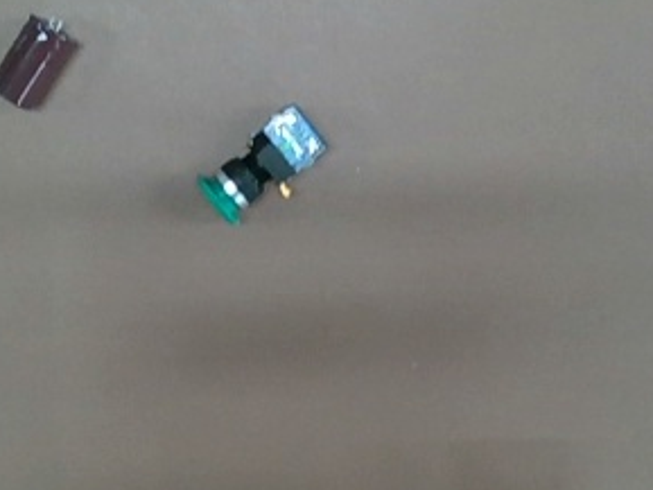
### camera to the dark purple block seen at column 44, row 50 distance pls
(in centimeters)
51.9 centimeters or so.

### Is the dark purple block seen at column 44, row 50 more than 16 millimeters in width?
Yes.

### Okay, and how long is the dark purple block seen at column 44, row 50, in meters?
Looks like 0.056 meters.

